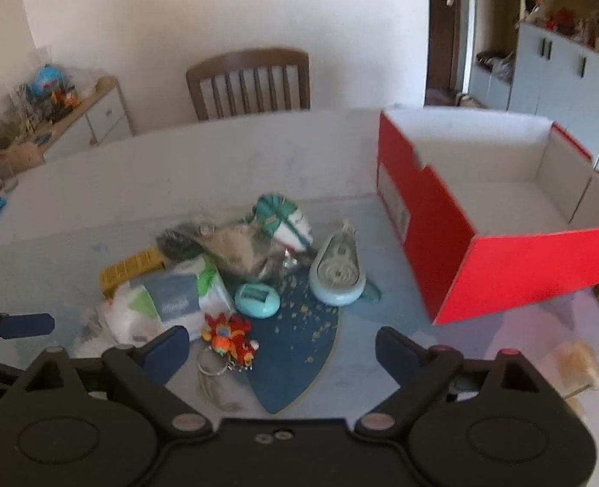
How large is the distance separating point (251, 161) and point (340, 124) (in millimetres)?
186

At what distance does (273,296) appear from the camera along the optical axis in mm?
272

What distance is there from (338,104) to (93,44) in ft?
3.51

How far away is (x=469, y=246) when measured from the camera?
188mm

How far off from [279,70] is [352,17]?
14.25 inches

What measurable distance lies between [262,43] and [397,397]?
1274mm

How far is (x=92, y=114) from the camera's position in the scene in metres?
0.88

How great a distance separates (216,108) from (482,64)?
2493 mm

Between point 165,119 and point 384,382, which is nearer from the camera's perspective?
point 384,382

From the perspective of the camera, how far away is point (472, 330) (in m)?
0.25

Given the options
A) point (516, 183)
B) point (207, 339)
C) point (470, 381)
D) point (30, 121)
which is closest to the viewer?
point (470, 381)

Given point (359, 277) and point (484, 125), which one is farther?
point (484, 125)

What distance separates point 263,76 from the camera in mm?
1099

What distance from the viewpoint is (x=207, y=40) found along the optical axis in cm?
100.6

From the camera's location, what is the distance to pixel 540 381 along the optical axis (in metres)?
0.06

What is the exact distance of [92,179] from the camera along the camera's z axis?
497 mm

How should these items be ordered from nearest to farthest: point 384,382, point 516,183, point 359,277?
point 384,382 < point 359,277 < point 516,183

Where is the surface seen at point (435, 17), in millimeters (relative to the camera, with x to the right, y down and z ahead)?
(1260, -2061, 2187)

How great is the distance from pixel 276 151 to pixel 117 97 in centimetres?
101.2

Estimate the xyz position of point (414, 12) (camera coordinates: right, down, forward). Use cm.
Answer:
(46.4, -91.7, 96.7)

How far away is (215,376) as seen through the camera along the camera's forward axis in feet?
0.79

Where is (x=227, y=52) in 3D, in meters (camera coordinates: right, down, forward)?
(-0.268, -0.739, 1.052)

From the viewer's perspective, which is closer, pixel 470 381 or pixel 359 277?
pixel 470 381
